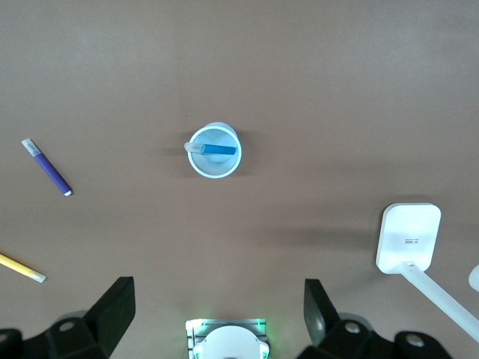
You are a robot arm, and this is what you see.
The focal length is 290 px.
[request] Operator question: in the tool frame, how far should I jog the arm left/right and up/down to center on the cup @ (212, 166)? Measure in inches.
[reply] It's 1.6 inches to the left and 1.6 inches up in the gripper's frame.
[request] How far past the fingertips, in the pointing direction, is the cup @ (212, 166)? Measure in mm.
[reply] About 397 millimeters, forward only.
